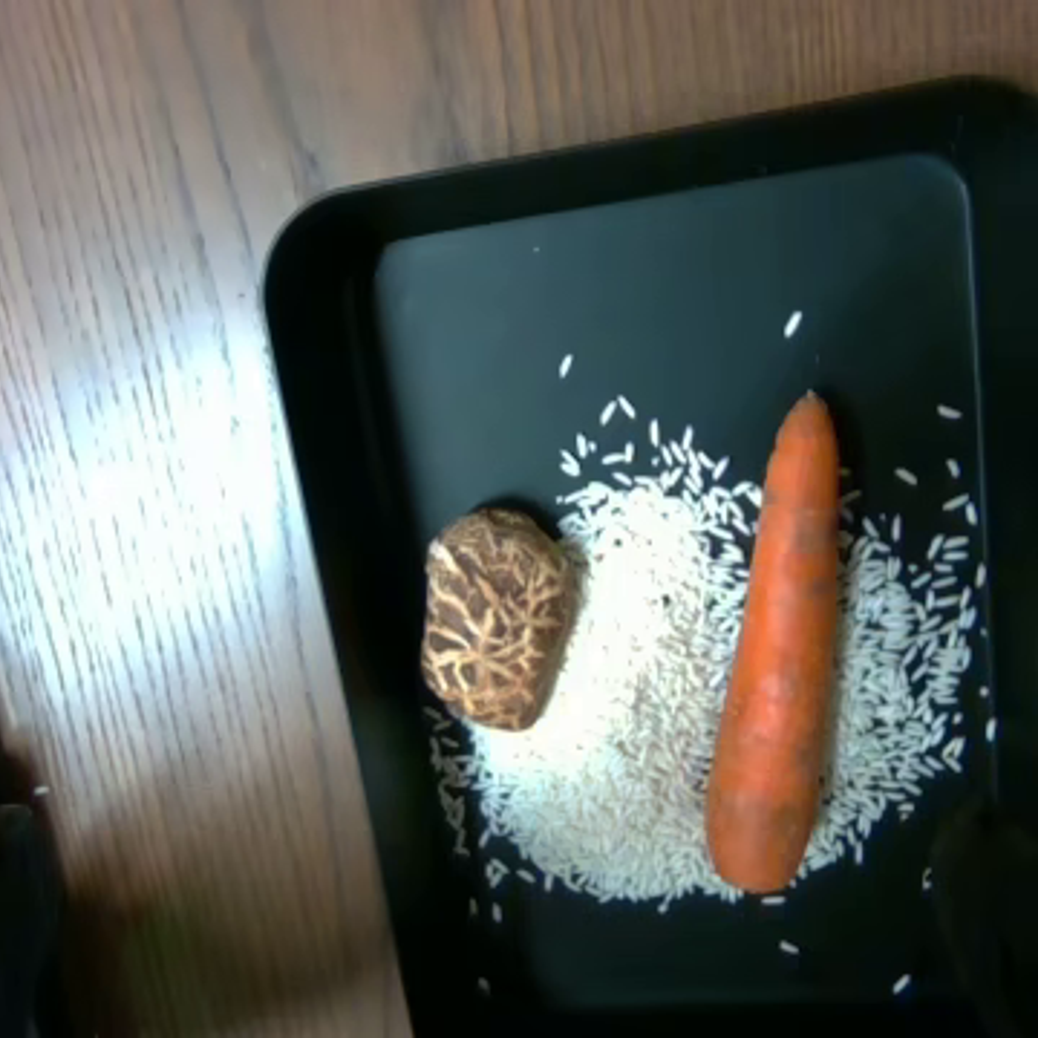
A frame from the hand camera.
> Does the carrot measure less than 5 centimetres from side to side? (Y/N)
Y
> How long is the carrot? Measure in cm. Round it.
around 13 centimetres
